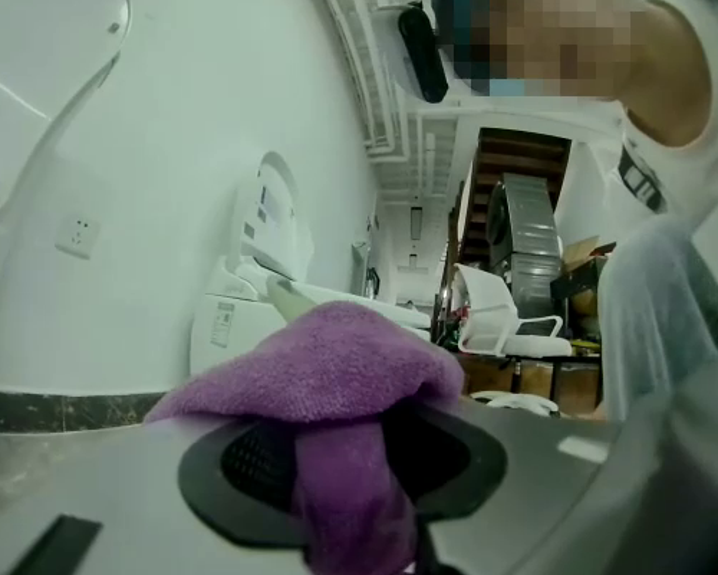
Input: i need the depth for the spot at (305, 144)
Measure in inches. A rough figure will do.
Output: 43
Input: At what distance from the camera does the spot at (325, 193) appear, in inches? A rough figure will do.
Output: 55
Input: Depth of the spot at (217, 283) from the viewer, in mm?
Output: 473
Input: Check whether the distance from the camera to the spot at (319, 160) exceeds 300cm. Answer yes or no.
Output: No.
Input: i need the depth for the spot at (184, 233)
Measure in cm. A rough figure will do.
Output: 49
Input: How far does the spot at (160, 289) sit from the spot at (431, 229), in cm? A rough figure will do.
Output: 447
